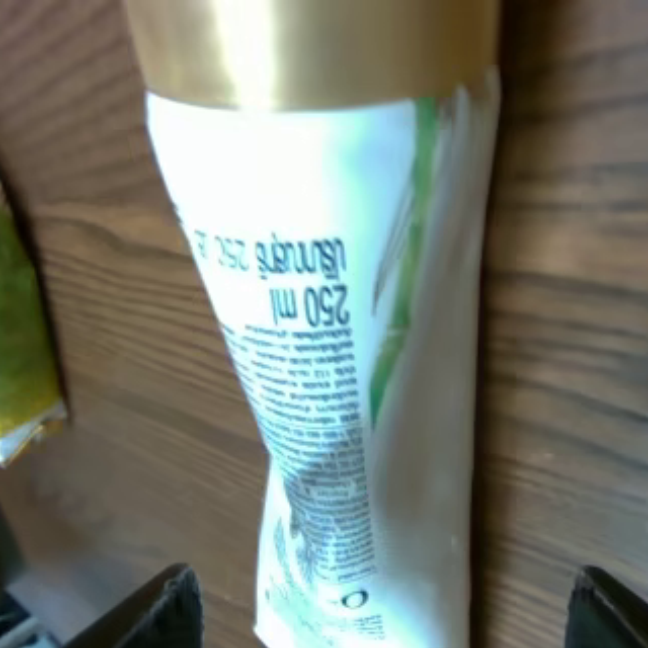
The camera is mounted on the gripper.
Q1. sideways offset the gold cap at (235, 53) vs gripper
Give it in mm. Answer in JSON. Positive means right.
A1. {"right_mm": -16}

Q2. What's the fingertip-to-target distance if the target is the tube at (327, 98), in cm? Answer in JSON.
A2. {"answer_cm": 6.8}

